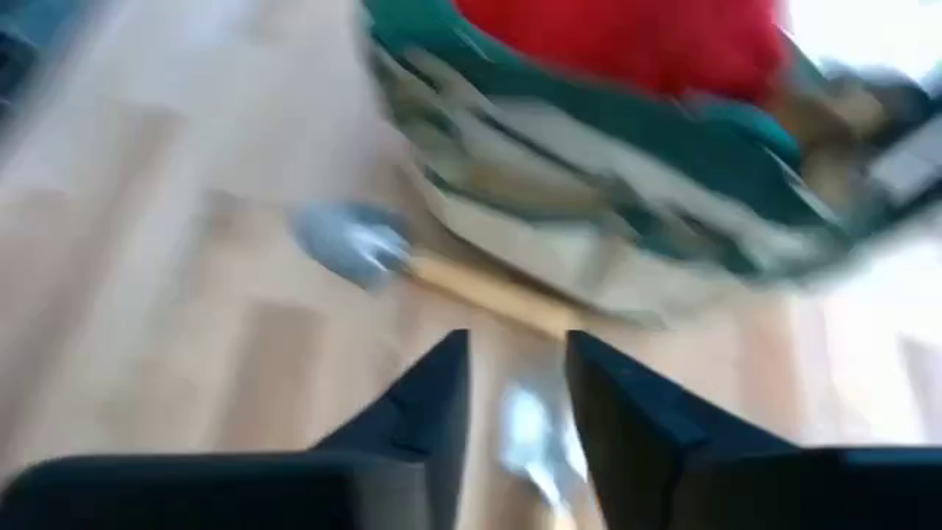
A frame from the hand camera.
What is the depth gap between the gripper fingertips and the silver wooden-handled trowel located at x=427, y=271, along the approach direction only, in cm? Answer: 15.1
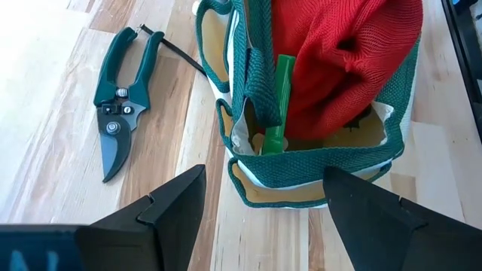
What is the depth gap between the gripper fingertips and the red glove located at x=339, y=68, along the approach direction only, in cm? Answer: 3.9
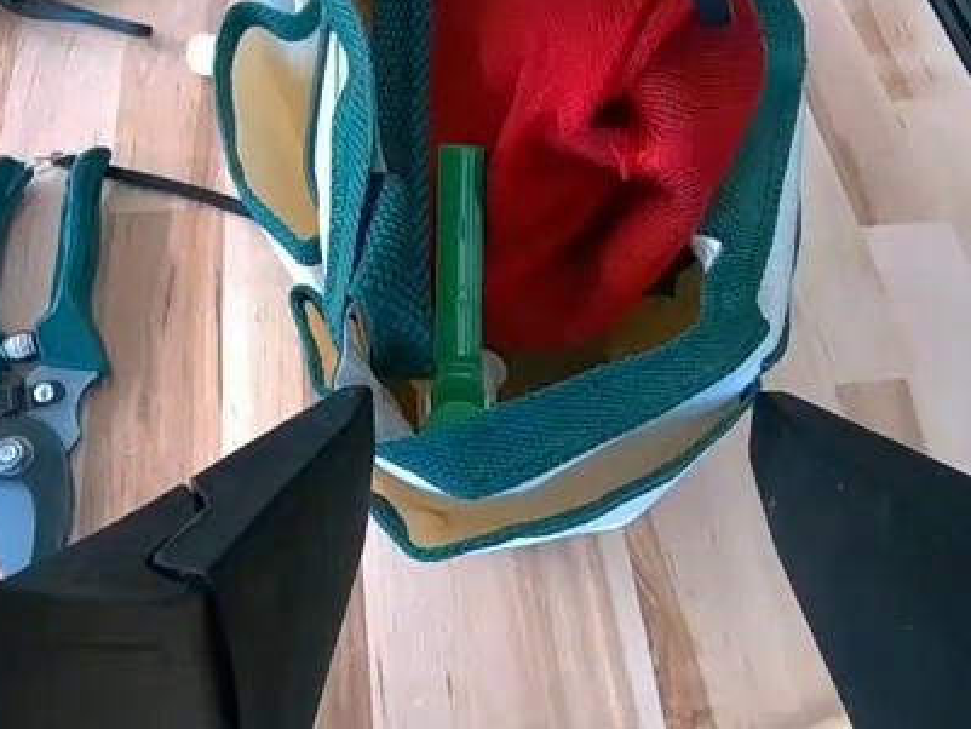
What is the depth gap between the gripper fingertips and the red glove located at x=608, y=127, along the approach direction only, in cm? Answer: 6.3
